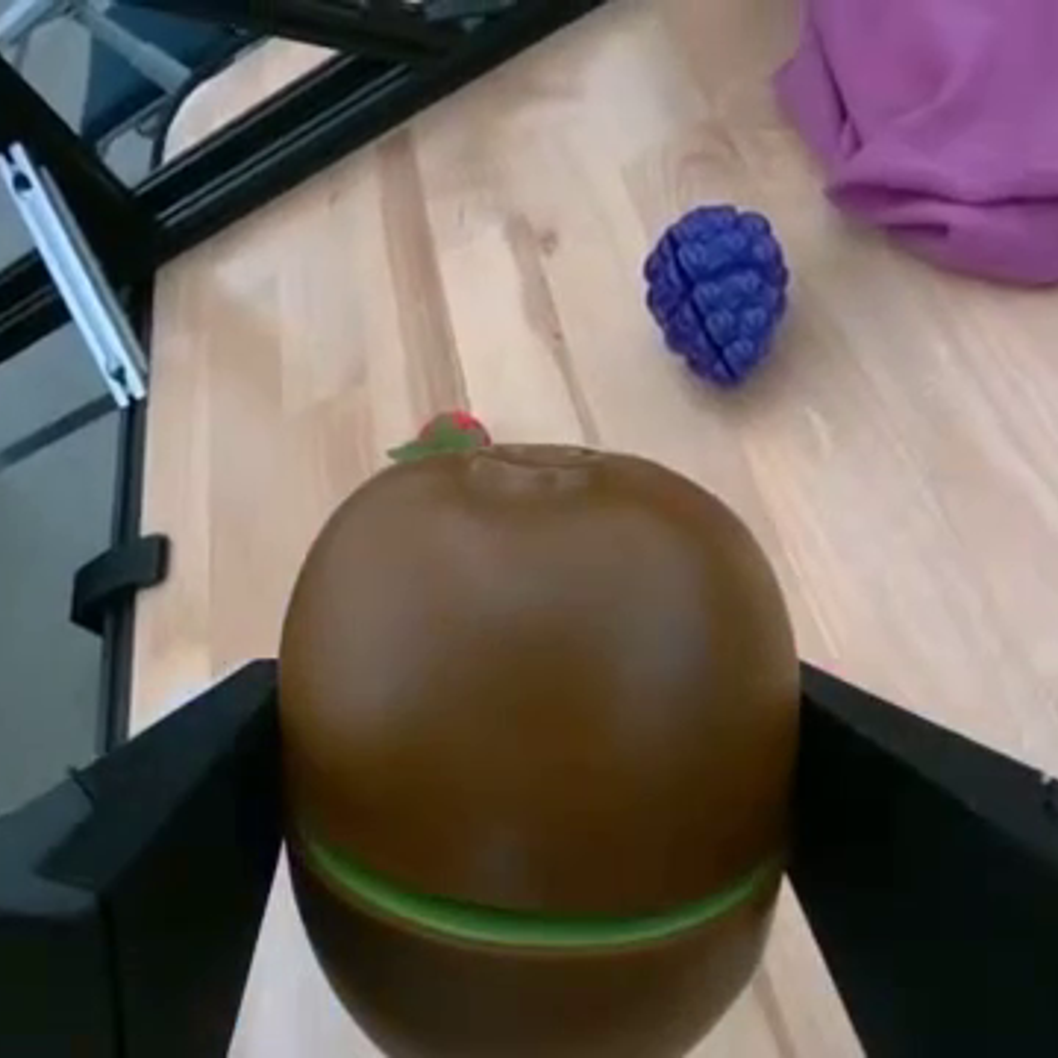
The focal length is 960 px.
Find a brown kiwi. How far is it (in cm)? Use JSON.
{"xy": [533, 745], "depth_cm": 8.2}
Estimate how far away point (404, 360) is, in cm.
45.5
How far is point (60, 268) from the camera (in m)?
0.553
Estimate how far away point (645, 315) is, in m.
0.394
